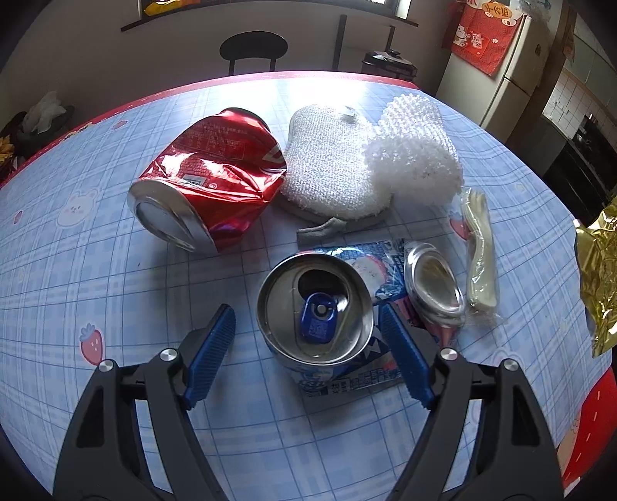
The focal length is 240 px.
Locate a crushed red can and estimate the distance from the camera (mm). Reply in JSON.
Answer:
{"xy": [208, 181], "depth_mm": 131}

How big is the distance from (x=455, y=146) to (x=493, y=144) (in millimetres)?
91

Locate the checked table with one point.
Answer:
(96, 270)

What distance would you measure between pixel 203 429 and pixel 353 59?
5.052 feet

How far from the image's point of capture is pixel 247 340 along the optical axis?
117mm

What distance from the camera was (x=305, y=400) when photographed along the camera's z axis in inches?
4.04

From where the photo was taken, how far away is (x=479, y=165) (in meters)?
0.24

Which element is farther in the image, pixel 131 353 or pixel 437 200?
pixel 437 200

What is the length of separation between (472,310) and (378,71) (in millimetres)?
1126

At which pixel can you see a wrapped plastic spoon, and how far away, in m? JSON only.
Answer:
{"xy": [480, 254], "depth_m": 0.144}

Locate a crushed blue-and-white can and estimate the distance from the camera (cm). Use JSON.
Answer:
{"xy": [315, 293], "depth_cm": 9.9}

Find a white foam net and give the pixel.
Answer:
(415, 158)

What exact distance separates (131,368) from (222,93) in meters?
0.35

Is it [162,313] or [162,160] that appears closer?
[162,313]

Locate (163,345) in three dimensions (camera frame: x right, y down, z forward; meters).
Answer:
(-0.082, 0.055, 0.108)

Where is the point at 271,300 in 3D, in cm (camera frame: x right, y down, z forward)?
(-1.6, 2.3, 9.9)

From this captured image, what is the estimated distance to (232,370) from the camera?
107mm

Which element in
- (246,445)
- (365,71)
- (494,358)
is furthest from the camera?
(365,71)

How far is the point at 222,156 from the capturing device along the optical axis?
144 mm

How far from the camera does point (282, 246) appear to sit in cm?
15.0

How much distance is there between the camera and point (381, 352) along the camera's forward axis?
0.11 meters

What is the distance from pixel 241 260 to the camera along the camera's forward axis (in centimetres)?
14.1
